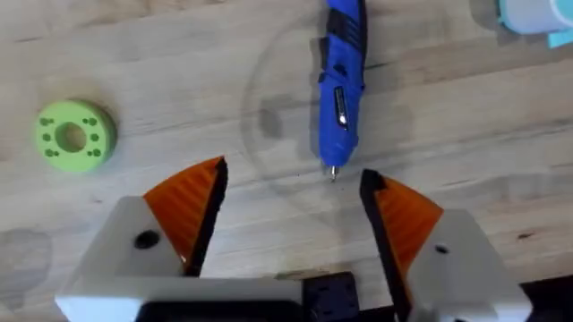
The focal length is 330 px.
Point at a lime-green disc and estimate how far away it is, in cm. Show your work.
Pixel: (68, 117)
Endpoints: (36, 136), (115, 136)
Span in pixels = 115 − 36 = 79 px
Actual span ≈ 9.0 cm
Depth = focal length × actual span / span in pixels = 330 × 9.0 / 79 = 37.6 cm
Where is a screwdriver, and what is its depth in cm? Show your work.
Pixel: (345, 41)
Endpoints: (319, 90), (362, 91)
Span in pixels = √((362 − 319)² + (91 − 90)²) = 43 px
Actual span ≈ 4.9 cm
Depth = focal length × actual span / span in pixels = 330 × 4.9 / 43 = 37.6 cm
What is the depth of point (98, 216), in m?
0.439
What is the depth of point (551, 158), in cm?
43.0
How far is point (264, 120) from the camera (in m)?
0.412
